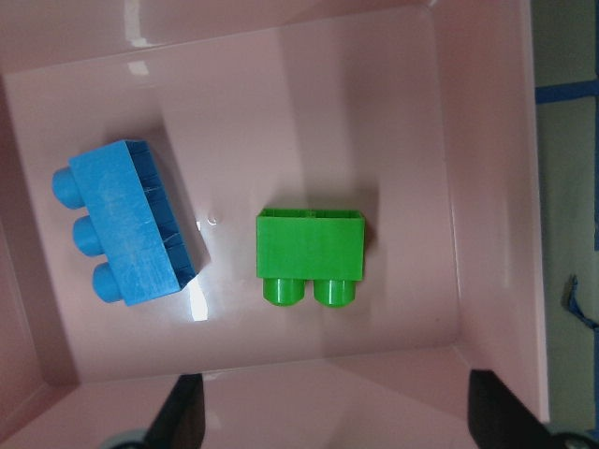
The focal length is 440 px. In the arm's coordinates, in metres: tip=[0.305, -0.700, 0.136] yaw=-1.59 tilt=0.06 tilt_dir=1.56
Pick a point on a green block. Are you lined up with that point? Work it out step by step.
Green block: at (304, 245)
Going straight down, the gripper lands at: (331, 299)
Gap right in the picture ≈ -0.016 m
Gap up in the picture ≈ 0.036 m
Picture right, in the arm's axes = (cos(yaw), sin(yaw)) = (cos(-1.59), sin(-1.59)) = (-0.019, -1.000)
Picture up, in the arm's axes = (-sin(yaw), cos(yaw)) = (1.000, -0.019)
Move = gap right × picture right + gap up × picture up = -0.016 × (-0.019, -1.000) + 0.036 × (1.000, -0.019) = (0.036, 0.015) m
New position = tip + move = (0.305, -0.700) + (0.036, 0.015) = (0.341, -0.685) m
Length of the move = √(0.036² + 0.015²) = 0.039 m
Lined up (within 0.02 m)? 0.039 ≥ 0.02, so no
